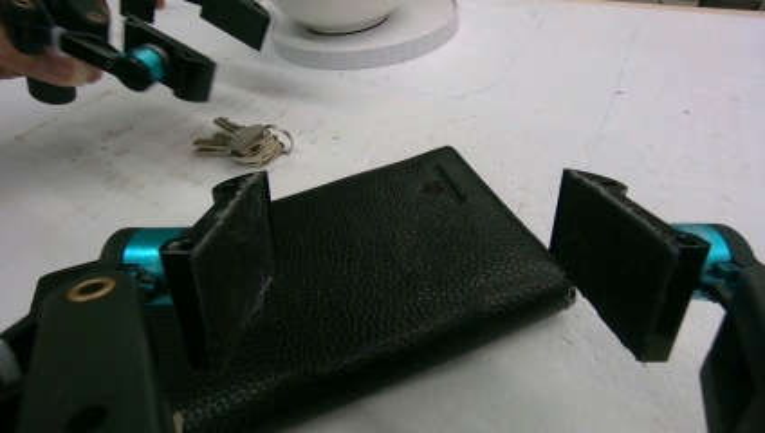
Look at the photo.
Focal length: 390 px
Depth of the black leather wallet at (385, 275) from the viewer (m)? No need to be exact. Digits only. 0.14
